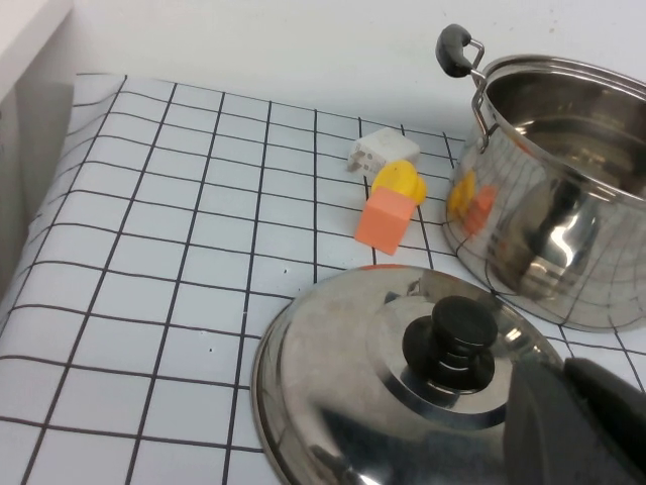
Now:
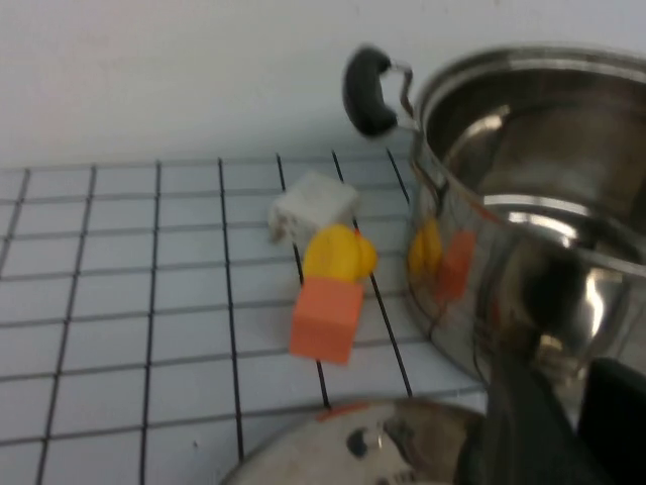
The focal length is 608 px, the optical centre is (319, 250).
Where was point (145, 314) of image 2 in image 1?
[255, 192]
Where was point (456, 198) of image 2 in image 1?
[500, 137]
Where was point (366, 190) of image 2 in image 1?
[424, 154]
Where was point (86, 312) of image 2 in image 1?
[214, 181]
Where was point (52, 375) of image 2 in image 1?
[192, 210]
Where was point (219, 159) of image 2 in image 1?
[315, 109]
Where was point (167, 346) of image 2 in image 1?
[269, 213]
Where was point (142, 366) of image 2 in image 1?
[252, 220]
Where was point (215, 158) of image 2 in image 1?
[312, 108]
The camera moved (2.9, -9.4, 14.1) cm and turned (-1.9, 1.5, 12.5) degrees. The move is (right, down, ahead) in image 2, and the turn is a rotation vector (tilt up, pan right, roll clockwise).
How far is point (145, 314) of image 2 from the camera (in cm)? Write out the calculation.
In image 1: (255, 192)
Lens distortion: small
Corrected for the turn = (255, 192) rotated by (1.9, -1.5, -12.5) degrees = (225, 189)
Disparity in y = 189 − 314 = -125 px
Pixels from centre = 189 − 250 = -61 px
Depth = (focal length × move down − pixels from centre × move ahead) ÷ disparity = (608 × (-9.4) − (-61) × 14.1) ÷ (-125) = (-5715.2 − (-860.1)) ÷ (-125) = -4855.1 ÷ (-125) = 38.8 cm
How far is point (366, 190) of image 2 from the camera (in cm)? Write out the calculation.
In image 1: (424, 154)
Lens distortion: small
Corrected for the turn = (424, 154) rotated by (1.9, -1.5, -12.5) degrees = (383, 115)
Disparity in y = 115 − 190 = -75 px
Pixels from centre = 115 − 250 = -135 px
Depth = (focal length × move down − pixels from centre × move ahead) ÷ disparity = (608 × (-9.4) − (-135) × 14.1) ÷ (-75) = (-5715.2 − (-1903.5)) ÷ (-75) = -3811.7 ÷ (-75) = 50.8 cm
